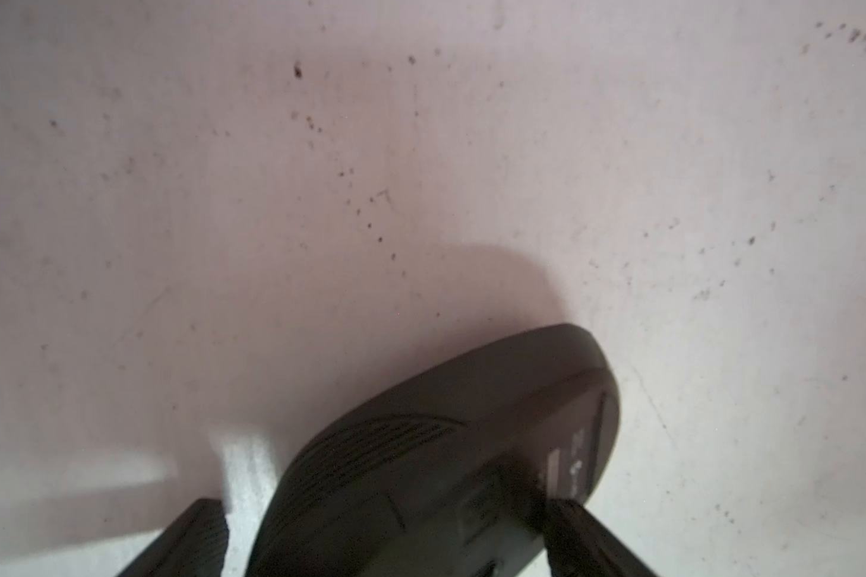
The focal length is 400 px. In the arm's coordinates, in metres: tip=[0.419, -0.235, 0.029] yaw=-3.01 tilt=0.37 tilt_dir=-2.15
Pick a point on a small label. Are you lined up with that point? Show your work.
Small label: pixel (572, 459)
Spot straight below the gripper: (382, 523)
Gap right in the image ≈ 0.042 m
Gap up in the image ≈ 0.016 m
Image right, in the arm's axes = (cos(yaw), sin(yaw)) = (cos(-3.01), sin(-3.01)) = (-0.991, -0.131)
Image up, in the arm's axes = (-sin(yaw), cos(yaw)) = (0.131, -0.991)
Move = gap right × image right + gap up × image up = 0.042 × (-0.991, -0.131) + 0.016 × (0.131, -0.991) = (-0.040, -0.021) m
Target = tip + move = (0.419, -0.235) + (-0.040, -0.021) = (0.379, -0.256) m
Length of the move = √((-0.040)² + (-0.021)²) = 0.045 m
Lined up (within 0.02 m)? 0.045 ≥ 0.02, so no
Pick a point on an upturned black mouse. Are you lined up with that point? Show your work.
Upturned black mouse: pixel (429, 490)
Spot straight below the gripper: (382, 523)
Gap right in the image ≈ 0.005 m
Gap up in the image ≈ 0.020 m
Image right, in the arm's axes = (cos(yaw), sin(yaw)) = (cos(-3.01), sin(-3.01)) = (-0.991, -0.131)
Image up, in the arm's axes = (-sin(yaw), cos(yaw)) = (0.131, -0.991)
Move = gap right × image right + gap up × image up = 0.005 × (-0.991, -0.131) + 0.020 × (0.131, -0.991) = (-0.002, -0.020) m
Target = tip + move = (0.419, -0.235) + (-0.002, -0.020) = (0.417, -0.255) m
Length of the move = √((-0.002)² + (-0.020)²) = 0.02010 m
Lined up (within 0.02 m)? 0.02010 ≥ 0.02, so no
